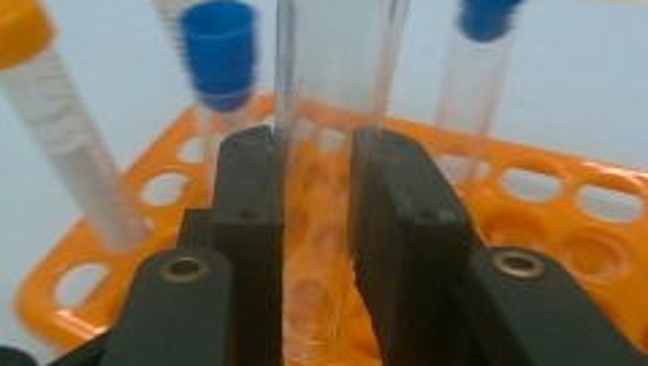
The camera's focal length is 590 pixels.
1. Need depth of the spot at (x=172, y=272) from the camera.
about 7.4 cm
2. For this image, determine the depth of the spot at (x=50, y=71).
about 14.1 cm
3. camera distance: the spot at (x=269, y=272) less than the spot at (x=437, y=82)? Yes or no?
yes
